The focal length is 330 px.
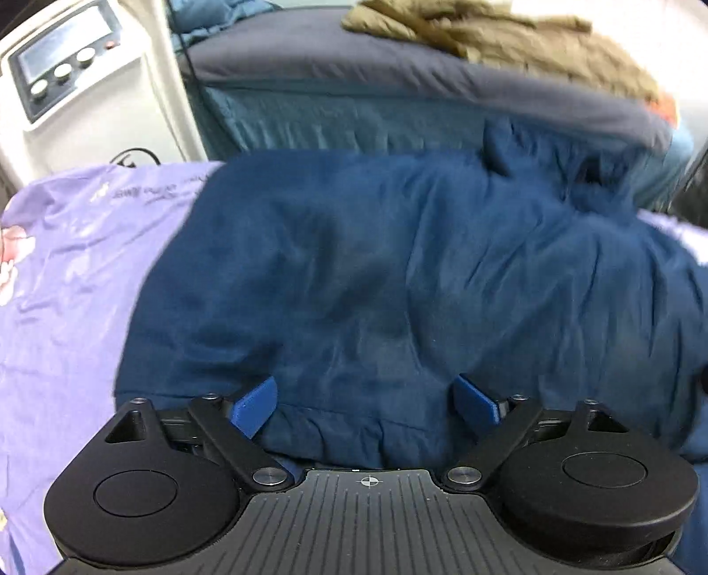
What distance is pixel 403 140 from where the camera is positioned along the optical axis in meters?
0.776

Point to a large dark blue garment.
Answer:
(376,274)

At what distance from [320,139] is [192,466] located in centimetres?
93.5

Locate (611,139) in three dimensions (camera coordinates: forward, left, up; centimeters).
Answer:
(51.6, -53.3, 35.8)

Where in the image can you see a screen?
(65, 44)

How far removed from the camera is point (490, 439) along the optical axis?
0.251 feet

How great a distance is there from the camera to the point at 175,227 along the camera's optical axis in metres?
0.274

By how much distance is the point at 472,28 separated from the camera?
1.851 ft

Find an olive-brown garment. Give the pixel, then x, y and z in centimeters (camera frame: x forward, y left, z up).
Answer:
(486, 31), at (54.9, -28.0, 63.4)

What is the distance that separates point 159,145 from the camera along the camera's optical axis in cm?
47.2

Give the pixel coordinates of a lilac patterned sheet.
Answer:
(66,265)

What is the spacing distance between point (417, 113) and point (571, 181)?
1.729ft

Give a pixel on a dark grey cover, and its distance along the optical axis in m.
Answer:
[354,66], 0.643 m

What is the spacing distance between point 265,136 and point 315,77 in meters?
0.269

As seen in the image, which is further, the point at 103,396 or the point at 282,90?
the point at 282,90

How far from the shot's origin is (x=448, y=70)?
1.940 ft

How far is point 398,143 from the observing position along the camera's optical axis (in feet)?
2.587

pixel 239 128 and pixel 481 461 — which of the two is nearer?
pixel 481 461

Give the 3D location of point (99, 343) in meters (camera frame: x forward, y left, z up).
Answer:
(0.212, 0.224, -0.033)

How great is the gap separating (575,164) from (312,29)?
2.970ft

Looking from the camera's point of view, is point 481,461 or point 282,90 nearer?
point 481,461

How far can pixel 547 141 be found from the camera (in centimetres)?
31.1
